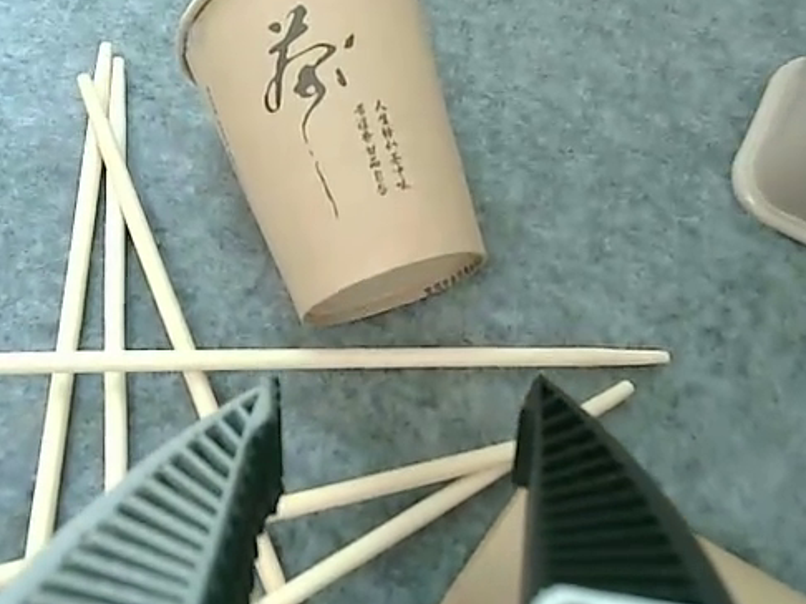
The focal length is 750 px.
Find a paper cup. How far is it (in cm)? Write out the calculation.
Location: (304, 43)
Opposite edges: (231, 159), (440, 89)
Apparent size = √((440 − 231)² + (159 − 89)²) = 220 px
True size ≈ 5.1 cm
Depth = focal length × true size ÷ apparent size = 750 × 5.1 ÷ 220 = 17.4 cm
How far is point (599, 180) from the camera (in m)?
0.23
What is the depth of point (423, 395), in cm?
19.8
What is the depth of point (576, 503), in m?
0.10
